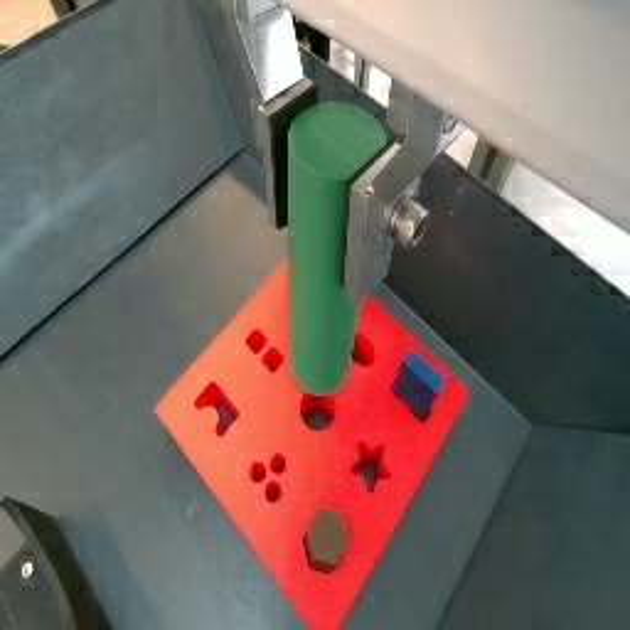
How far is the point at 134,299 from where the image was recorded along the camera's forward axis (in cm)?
49.3

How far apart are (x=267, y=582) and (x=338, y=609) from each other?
8.3cm

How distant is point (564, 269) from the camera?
34.9cm

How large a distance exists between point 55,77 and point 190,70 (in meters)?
0.171

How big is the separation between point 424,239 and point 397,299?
0.077 meters

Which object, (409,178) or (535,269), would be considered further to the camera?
(535,269)

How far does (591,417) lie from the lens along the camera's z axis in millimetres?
382

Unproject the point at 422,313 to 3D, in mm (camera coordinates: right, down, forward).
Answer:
(145, -1, 488)

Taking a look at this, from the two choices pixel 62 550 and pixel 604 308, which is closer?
pixel 604 308

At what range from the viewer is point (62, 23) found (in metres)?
0.474

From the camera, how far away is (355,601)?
36.6 cm

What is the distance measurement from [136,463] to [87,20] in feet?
1.380

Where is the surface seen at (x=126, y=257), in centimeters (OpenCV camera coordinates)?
(-24.6, -5.9, 51.8)

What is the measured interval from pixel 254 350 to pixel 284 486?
126 mm

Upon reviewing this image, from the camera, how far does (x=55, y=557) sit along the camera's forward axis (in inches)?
13.25

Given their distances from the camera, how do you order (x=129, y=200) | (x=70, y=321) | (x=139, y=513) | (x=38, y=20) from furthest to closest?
(x=38, y=20) > (x=129, y=200) > (x=70, y=321) > (x=139, y=513)

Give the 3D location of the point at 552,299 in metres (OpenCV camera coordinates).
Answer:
(0.236, -0.011, 0.367)

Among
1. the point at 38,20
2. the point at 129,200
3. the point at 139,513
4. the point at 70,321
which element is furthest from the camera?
the point at 38,20

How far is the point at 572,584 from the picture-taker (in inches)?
12.36

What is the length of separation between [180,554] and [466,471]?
0.305 m

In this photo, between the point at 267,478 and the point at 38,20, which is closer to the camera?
the point at 267,478

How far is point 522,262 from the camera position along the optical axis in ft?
1.232

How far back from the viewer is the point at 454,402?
0.394 m
